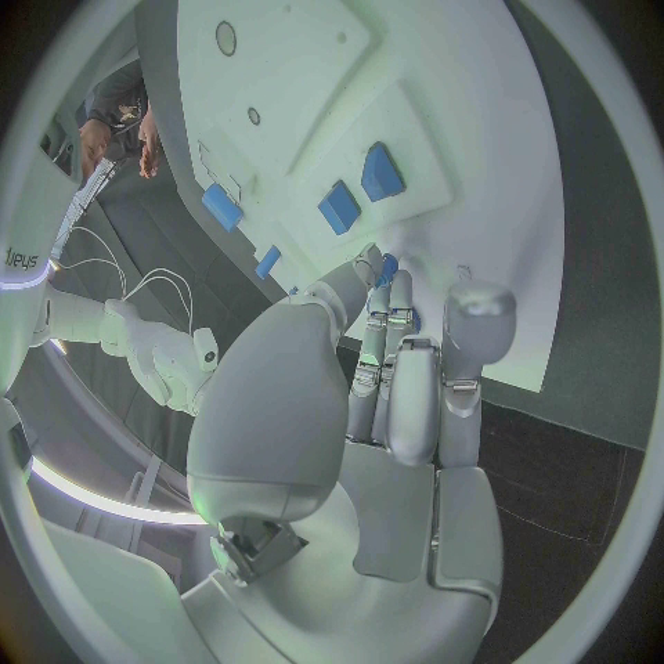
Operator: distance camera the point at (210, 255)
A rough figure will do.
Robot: 1.08 m
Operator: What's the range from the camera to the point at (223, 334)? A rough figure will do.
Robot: 1.13 m
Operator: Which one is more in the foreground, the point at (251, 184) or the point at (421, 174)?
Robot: The point at (421, 174)
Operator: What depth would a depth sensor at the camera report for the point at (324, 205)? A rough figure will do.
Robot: 0.11 m
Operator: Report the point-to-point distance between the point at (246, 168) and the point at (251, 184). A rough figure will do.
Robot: 0.02 m
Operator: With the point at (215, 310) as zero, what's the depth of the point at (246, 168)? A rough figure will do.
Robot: -0.95 m
